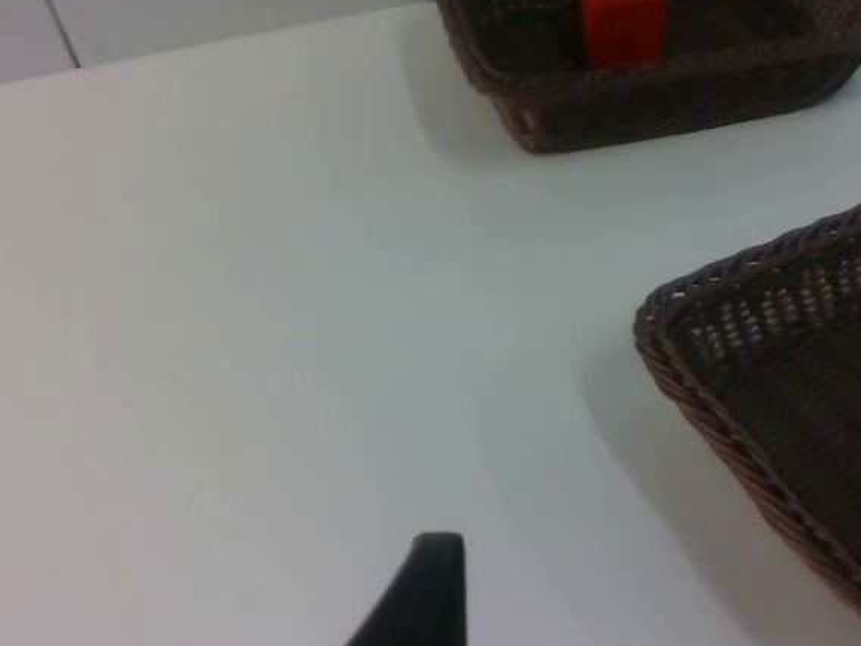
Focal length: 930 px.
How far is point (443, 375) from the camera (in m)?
0.50
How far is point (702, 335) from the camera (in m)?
0.46
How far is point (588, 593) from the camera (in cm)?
42.0
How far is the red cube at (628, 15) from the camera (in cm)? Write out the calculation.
Physical span: about 5.6 cm
Edges: (581, 18), (666, 13)
Span in pixels = sqrt((666 - 581)^2 + (18 - 13)^2) = 85 px
Distance from the camera = focal length * physical span / span in pixels = 930 * 5.6 / 85 = 61.3 cm
